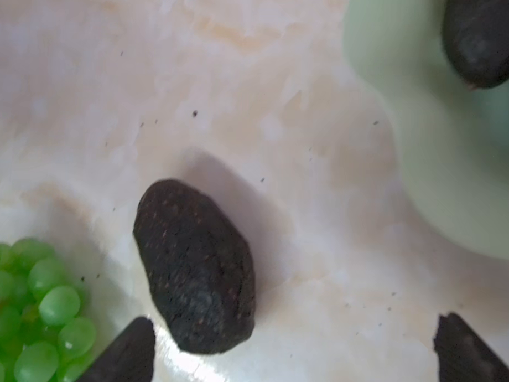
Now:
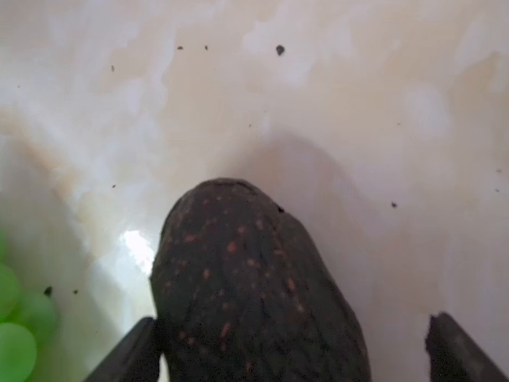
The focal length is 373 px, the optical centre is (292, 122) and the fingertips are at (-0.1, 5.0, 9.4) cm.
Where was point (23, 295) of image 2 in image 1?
[68, 279]
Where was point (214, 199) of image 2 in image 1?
[158, 187]
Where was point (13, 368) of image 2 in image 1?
[69, 307]
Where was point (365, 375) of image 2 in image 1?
[251, 269]
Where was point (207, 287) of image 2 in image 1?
[156, 219]
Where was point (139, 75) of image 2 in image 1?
[121, 144]
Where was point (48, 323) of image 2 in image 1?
[84, 294]
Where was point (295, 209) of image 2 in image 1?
[209, 192]
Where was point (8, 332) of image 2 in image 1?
[64, 289]
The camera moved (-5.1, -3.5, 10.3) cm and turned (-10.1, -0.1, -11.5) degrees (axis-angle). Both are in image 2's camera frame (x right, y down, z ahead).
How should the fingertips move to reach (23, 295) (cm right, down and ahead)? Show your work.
Same point in image 1: (68, 279)
Lens distortion: small
Without the rotation = (68, 279) rotated by (10.1, 0.1, 11.5) degrees = (60, 162)
Shift in y = 162 - 295 = -133 px
Pixels from centre = 162 - 122 = 40 px
Depth = (focal length × move down - pixels from centre × move ahead) / shift = (373 × (-3.5) - 40 × 10.3) / (-133) = (-1305.5 - 412) / (-133) = -1717.5 / (-133) = 12.9 cm
Right of the camera ≈ -9.3 cm
Down from the camera ≈ 5.6 cm
Offset = (right, down, depth) - fingertips = (-9.3, 5.6, 12.9) - (-0.1, 5.0, 9.4) = (-9.2, 0.6, 3.5) cm
Between the fingers? no
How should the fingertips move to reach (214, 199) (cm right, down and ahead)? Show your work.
Same point in image 1: (158, 187)
Lens distortion: small
Without the rotation = (158, 187) rotated by (10.1, 0.1, 11.5) degrees = (156, 93)
Shift in y = 93 - 199 = -106 px
Pixels from centre = 93 - 122 = -29 px
Depth = (focal length × move down - pixels from centre × move ahead) / shift = (373 × (-3.5) - (-29) × 10.3) / (-106) = (-1305.5 - (-298.7)) / (-106) = -1006.8 / (-106) = 9.5 cm
Right of the camera ≈ -2.0 cm
Down from the camera ≈ 1.8 cm
Offset = (right, down, depth) - fingertips = (-2.0, 1.8, 9.5) - (-0.1, 5.0, 9.4) = (-1.9, -3.2, 0.1) cm
Between the fingers? no
